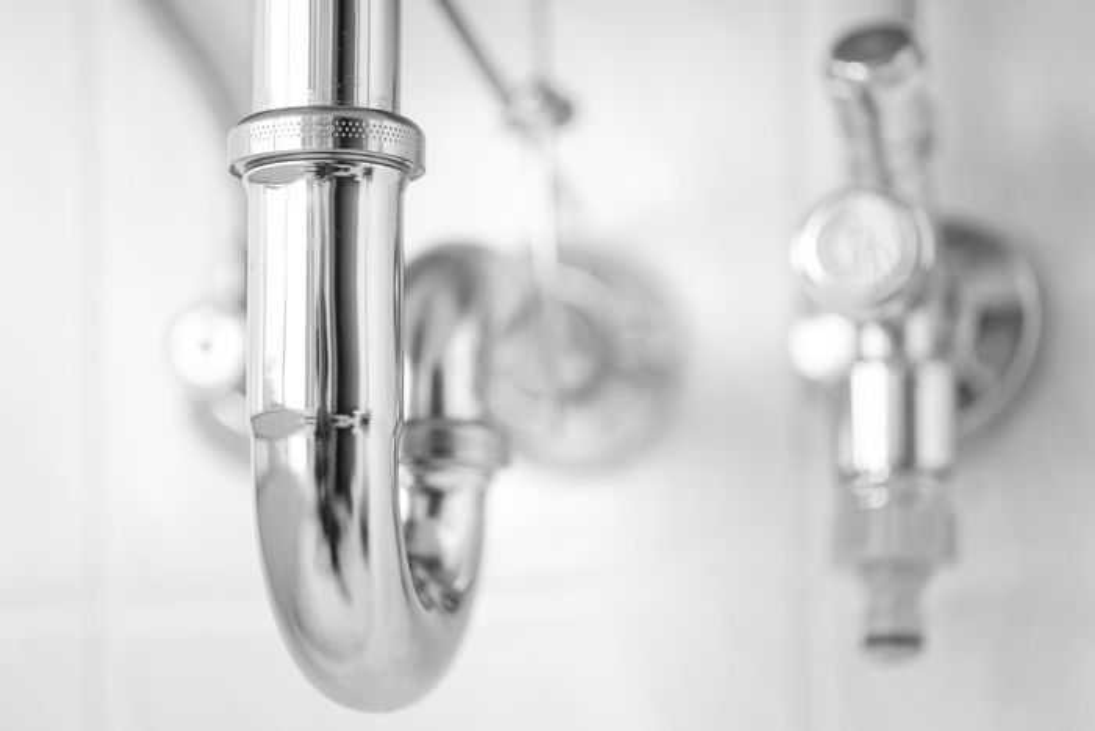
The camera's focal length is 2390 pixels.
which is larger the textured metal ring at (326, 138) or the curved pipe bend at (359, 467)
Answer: The curved pipe bend
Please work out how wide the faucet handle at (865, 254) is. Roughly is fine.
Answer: About 0.04 m
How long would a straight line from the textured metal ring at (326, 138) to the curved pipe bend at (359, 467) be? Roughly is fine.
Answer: About 0.08 m
